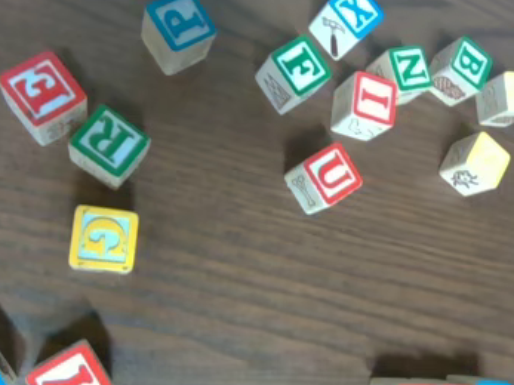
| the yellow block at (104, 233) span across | 30 mm |
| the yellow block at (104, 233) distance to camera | 236 mm |
